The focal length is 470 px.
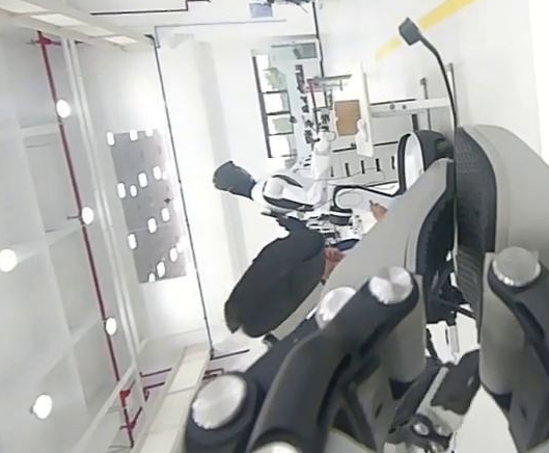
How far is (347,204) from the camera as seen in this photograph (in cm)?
314.1

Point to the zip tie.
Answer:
(438, 68)

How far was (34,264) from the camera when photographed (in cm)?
627.2

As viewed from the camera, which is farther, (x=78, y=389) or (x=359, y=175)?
(x=78, y=389)

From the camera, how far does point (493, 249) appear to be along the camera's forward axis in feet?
0.30

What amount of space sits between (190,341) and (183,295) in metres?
0.66

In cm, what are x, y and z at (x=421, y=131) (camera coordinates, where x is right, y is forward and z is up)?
(96.1, 294.2, 62.4)

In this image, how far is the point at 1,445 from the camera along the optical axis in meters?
5.55

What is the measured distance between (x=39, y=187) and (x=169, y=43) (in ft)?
7.51

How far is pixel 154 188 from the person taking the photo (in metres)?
7.31

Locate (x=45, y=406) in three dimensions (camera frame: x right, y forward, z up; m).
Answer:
(-1.969, 5.972, -1.657)

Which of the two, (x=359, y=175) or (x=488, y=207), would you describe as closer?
(x=488, y=207)

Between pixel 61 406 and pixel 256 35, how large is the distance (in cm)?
474.3

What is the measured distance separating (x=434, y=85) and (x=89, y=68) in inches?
213.57

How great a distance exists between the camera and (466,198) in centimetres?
10.6

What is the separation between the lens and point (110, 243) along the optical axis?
709.9 cm

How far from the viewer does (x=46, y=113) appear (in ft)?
22.54

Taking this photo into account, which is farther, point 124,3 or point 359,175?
point 124,3
